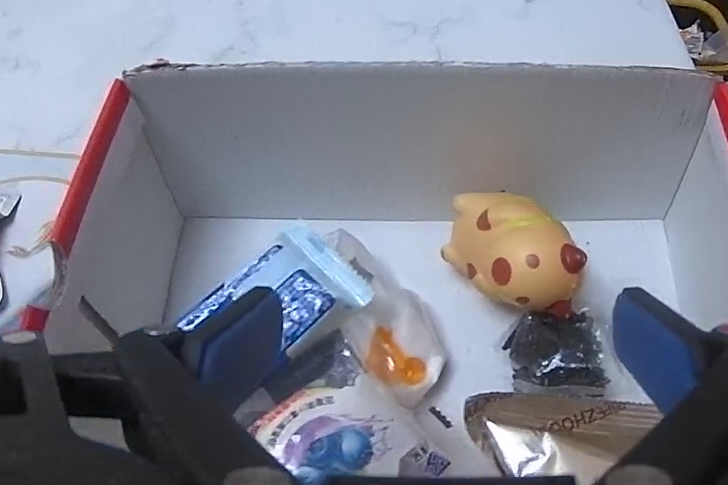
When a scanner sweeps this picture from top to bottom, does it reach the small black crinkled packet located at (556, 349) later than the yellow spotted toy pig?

yes

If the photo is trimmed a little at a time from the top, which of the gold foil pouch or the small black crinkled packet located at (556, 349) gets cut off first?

the small black crinkled packet

